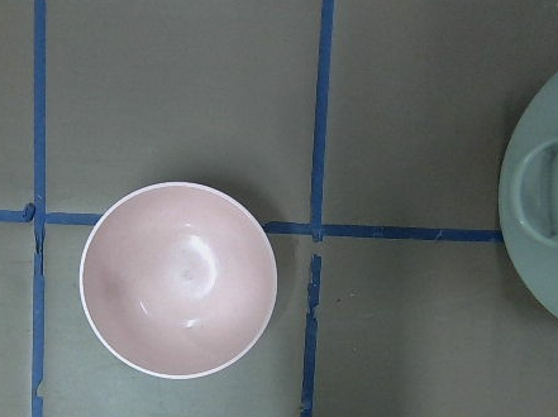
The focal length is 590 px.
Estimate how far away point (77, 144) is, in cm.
50.0
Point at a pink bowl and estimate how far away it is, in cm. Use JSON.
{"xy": [177, 284], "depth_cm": 50.3}
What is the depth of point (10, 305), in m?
0.52
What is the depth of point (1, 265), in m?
0.51
